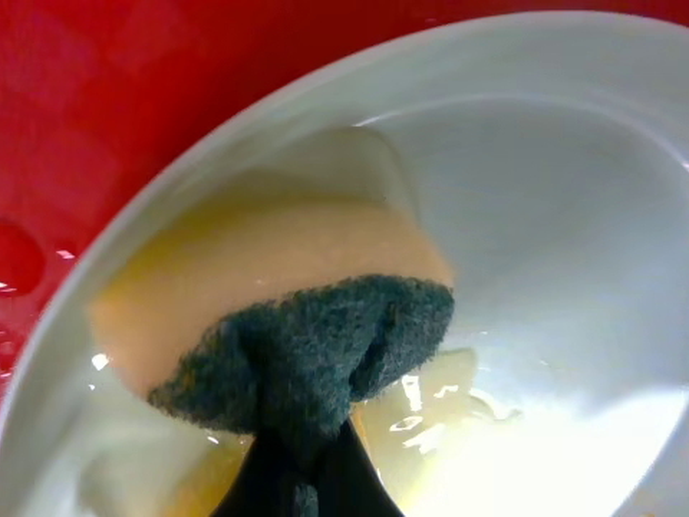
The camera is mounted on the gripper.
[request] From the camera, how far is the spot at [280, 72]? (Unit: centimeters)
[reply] About 8.0 centimeters from the camera.
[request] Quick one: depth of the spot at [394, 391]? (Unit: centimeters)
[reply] About 10.8 centimeters.
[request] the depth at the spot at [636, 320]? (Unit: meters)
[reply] 0.120 meters or so.
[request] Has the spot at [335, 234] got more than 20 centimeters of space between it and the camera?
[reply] no
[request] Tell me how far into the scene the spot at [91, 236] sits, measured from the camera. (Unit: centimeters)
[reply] Maybe 8.0 centimeters.
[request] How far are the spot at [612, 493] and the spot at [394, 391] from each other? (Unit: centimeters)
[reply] Roughly 7.8 centimeters.
